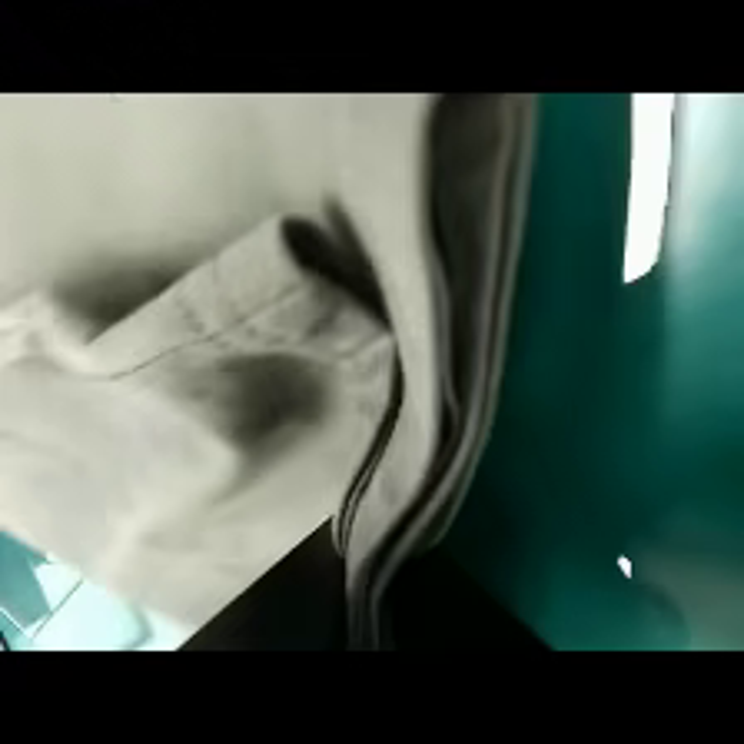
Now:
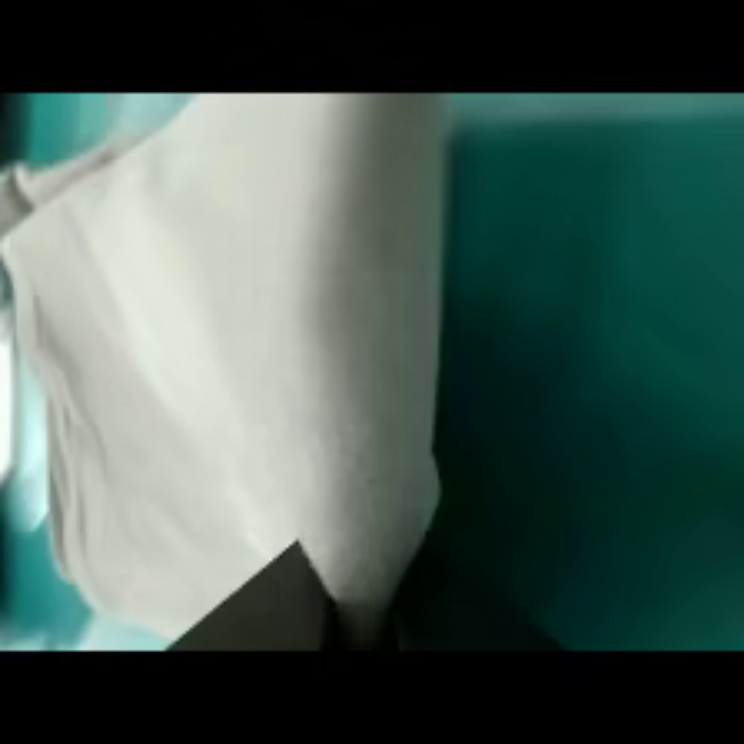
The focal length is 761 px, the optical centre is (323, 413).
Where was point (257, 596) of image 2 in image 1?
on the gripper
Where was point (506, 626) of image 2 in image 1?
on the gripper
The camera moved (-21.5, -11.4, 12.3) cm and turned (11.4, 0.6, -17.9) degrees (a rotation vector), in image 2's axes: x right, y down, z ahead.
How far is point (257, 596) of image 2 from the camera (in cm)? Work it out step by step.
Same point in image 1: it moves with the camera, so can't triangulate
Depth: about 12.3 cm
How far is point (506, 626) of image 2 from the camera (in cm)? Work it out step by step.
Same point in image 1: it moves with the camera, so can't triangulate
Depth: about 11.0 cm
